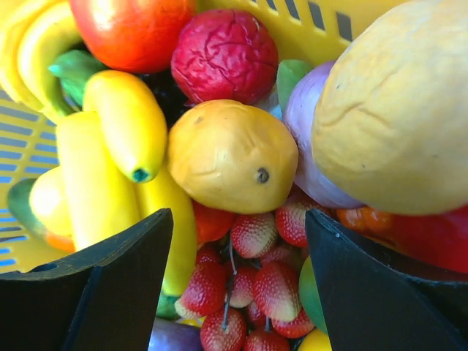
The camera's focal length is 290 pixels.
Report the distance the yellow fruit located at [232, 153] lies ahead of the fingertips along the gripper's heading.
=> 0.013 m
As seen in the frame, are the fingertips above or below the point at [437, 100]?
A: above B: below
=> B: below
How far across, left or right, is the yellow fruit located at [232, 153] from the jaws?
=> 0.002 m left
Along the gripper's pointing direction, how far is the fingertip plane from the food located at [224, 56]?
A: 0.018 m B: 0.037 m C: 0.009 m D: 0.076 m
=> D: 0.076 m
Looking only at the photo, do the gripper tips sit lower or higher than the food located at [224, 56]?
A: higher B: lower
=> B: lower
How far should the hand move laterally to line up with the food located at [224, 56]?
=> 0.007 m left
